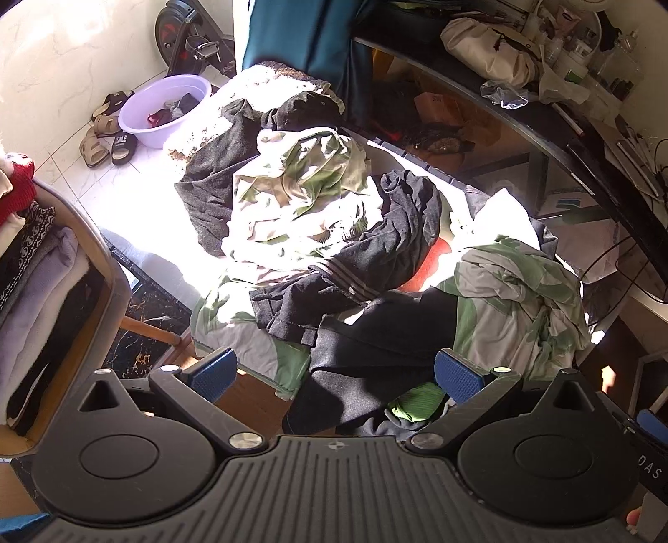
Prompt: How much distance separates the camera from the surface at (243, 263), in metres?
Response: 0.485

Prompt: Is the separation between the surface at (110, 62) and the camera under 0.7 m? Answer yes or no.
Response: no

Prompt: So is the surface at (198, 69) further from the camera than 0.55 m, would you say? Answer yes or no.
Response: yes

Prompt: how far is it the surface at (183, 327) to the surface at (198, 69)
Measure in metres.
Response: 1.291

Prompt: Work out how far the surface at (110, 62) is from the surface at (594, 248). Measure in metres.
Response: 2.432

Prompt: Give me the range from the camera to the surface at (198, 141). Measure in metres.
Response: 0.490

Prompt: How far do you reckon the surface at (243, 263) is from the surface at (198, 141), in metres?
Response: 0.246

